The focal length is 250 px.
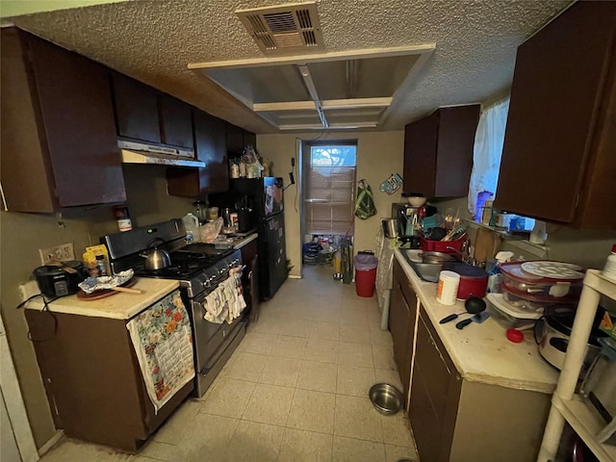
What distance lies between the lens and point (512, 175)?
44.6 inches

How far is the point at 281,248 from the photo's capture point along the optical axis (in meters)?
3.59

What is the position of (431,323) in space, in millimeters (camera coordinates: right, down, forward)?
(615, 462, 1243)

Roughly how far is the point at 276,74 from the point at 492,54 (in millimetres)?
1309

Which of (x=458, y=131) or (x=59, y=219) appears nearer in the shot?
(x=59, y=219)

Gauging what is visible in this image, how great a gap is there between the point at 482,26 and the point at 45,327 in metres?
2.51

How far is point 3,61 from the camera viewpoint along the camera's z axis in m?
1.04

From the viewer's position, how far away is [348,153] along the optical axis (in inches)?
159

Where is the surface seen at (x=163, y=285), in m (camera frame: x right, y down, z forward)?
(-0.88, 0.33, 1.51)

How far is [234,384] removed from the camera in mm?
1906

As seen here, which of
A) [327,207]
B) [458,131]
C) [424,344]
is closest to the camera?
[424,344]

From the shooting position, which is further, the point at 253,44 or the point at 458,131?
the point at 458,131

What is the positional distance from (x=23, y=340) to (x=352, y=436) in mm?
1918

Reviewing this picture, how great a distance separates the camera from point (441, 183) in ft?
7.25

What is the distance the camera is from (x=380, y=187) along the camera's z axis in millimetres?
3510

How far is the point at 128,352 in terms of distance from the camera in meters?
1.26

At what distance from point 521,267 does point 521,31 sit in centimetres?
99

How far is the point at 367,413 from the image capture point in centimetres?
168

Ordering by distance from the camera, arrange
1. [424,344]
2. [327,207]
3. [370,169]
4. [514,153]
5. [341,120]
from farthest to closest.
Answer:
[327,207], [370,169], [341,120], [424,344], [514,153]

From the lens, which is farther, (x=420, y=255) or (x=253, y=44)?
(x=420, y=255)

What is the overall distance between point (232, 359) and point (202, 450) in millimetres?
746

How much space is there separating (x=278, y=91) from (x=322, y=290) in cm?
249

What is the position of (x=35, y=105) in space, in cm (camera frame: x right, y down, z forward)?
(-118, -54, 108)
